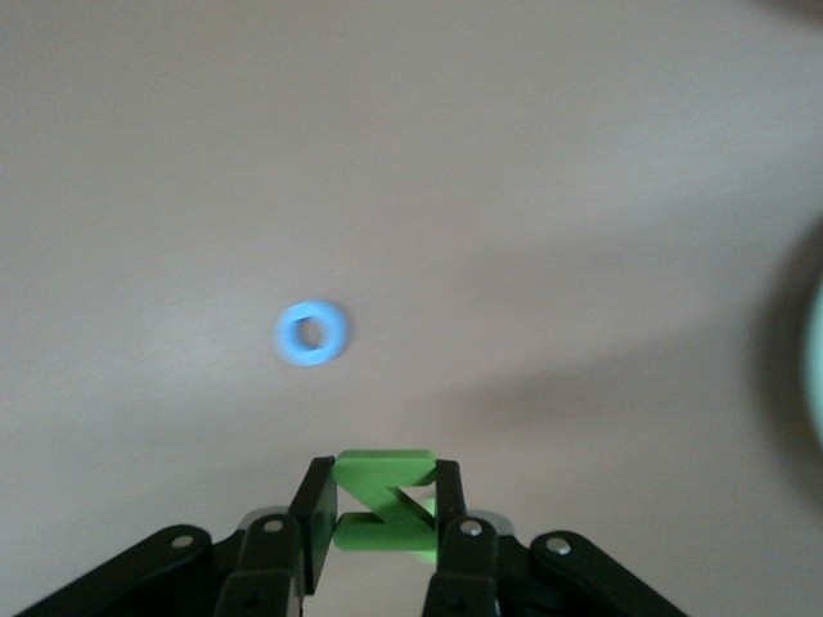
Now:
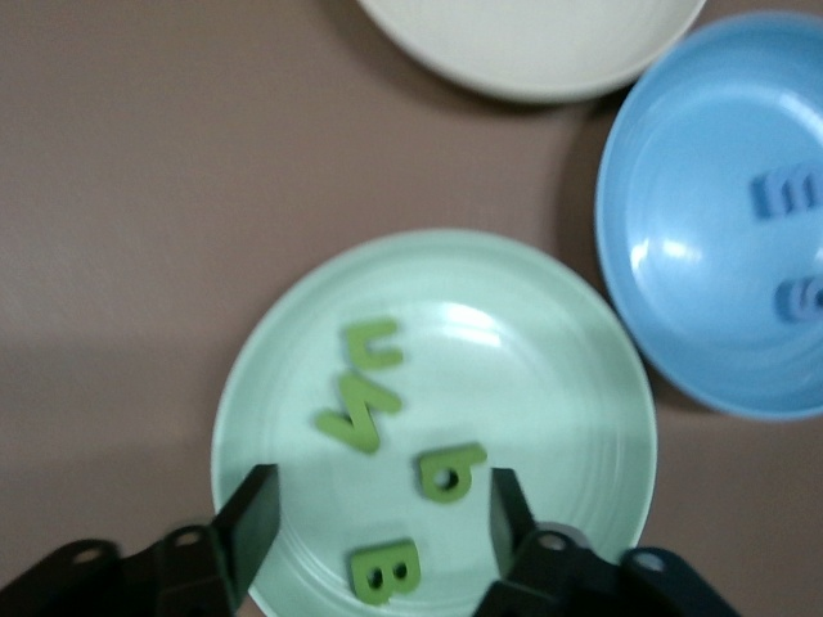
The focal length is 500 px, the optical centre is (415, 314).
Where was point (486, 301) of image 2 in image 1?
out of view
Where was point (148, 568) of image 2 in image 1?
on the gripper
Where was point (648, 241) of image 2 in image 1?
out of view
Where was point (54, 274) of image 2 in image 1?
[667, 298]
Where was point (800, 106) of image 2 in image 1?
out of view
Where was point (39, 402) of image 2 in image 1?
[687, 410]
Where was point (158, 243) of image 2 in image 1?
[746, 243]
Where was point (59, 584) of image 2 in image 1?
on the gripper
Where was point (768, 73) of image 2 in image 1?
out of view
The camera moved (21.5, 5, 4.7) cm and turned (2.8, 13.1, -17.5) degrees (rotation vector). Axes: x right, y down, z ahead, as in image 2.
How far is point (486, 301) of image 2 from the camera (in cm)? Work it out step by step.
Same point in image 1: out of view, so can't triangulate
Estimated depth ≈ 23.1 cm
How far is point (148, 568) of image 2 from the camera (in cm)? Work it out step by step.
Same point in image 1: it moves with the camera, so can't triangulate
Estimated depth ≈ 10.7 cm
